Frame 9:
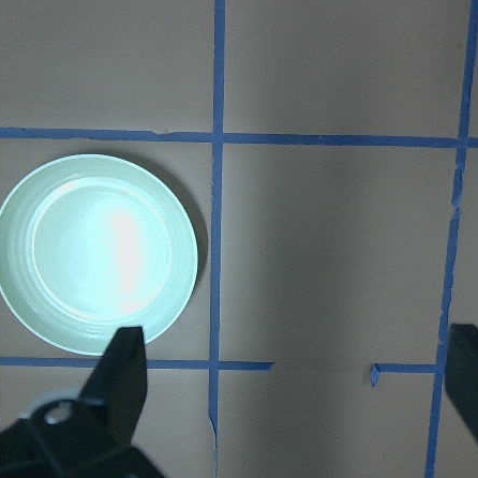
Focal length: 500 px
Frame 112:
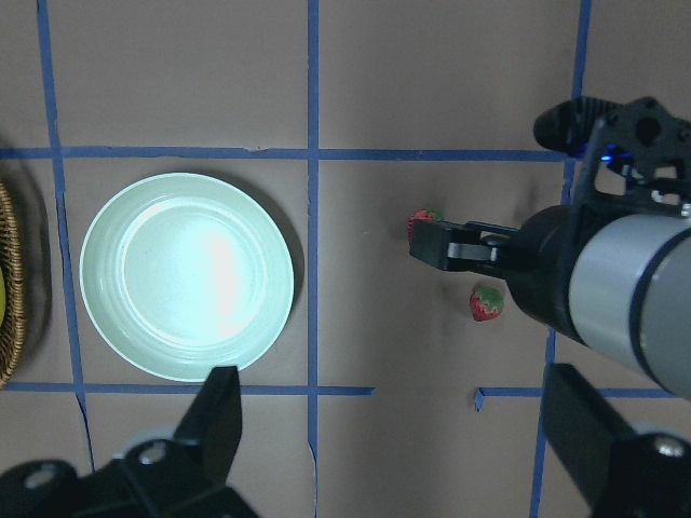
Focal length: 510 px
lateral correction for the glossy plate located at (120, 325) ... left by 245mm
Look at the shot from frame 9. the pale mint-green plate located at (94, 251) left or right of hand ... left
